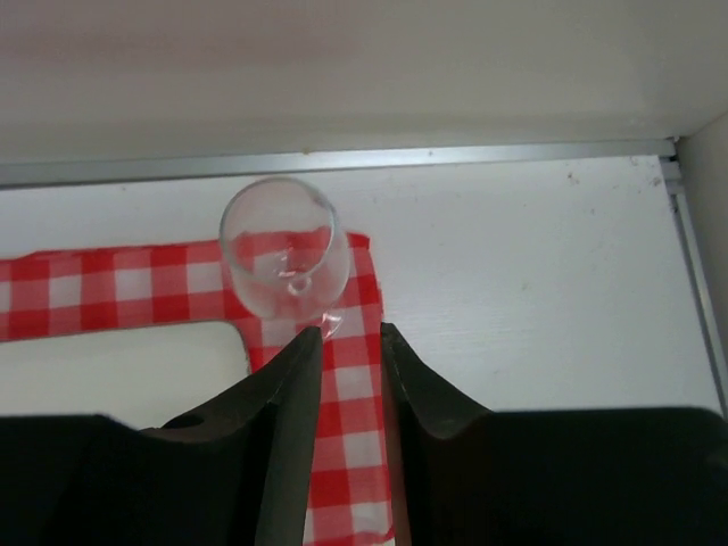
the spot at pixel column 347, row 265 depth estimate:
432mm
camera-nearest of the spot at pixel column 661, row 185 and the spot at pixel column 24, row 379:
The spot at pixel column 24, row 379
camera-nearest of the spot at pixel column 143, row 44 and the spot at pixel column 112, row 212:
The spot at pixel column 143, row 44
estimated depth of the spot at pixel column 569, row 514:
29mm
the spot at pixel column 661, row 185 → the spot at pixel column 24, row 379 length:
669mm
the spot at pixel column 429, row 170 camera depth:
482mm
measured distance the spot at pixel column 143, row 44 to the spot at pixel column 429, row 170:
287mm
